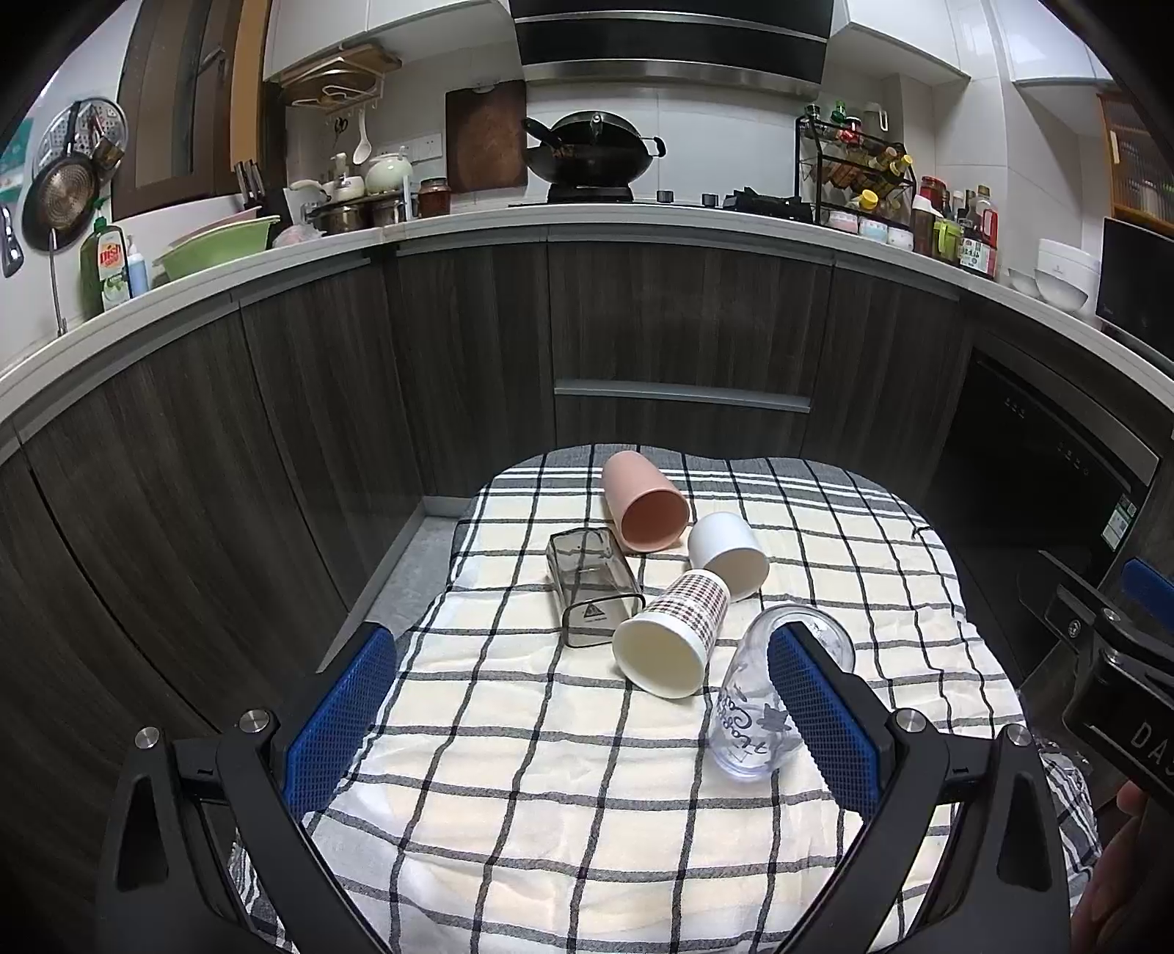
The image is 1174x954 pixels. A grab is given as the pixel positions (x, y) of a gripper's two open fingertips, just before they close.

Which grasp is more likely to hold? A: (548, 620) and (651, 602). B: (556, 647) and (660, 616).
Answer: A

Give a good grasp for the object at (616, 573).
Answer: [[541, 595], [641, 580]]

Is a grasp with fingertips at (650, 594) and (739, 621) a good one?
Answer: Yes

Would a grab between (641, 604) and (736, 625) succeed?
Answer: No

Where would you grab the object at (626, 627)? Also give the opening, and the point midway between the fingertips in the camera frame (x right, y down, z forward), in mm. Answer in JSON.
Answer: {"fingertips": [[667, 581], [740, 611]], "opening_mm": 69, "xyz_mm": [102, 83, 367]}

